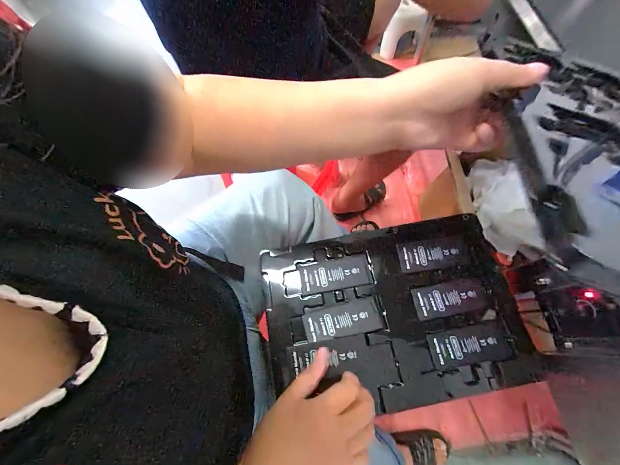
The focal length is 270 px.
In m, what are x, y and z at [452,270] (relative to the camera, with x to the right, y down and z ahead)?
(0.200, 0.053, 0.374)

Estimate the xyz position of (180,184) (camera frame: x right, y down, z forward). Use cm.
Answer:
(-21.3, -7.8, 43.7)

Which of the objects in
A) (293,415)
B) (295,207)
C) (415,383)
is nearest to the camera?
(293,415)

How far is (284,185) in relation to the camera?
0.52m

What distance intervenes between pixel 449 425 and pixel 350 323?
2.486ft

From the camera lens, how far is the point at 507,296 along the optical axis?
35.7 cm

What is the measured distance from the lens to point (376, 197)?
3.488ft

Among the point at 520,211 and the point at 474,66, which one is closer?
the point at 474,66

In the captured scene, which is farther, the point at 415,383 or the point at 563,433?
the point at 563,433

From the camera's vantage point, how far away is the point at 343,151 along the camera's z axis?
0.784 feet

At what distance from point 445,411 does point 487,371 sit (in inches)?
25.63

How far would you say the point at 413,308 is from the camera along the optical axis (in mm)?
358

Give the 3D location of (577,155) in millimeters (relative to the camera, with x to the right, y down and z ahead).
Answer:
(217, -62, 217)

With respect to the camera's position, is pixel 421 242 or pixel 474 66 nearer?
pixel 474 66

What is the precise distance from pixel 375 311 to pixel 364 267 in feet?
0.20

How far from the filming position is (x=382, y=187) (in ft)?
3.38

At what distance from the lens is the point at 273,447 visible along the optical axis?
251 mm

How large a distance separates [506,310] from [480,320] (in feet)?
0.13

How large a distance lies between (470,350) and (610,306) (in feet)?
0.49

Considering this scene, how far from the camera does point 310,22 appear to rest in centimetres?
47.1

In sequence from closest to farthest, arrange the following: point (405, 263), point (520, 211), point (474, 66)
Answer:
1. point (474, 66)
2. point (405, 263)
3. point (520, 211)

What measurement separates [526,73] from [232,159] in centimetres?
25.7

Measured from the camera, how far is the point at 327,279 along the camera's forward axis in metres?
0.38
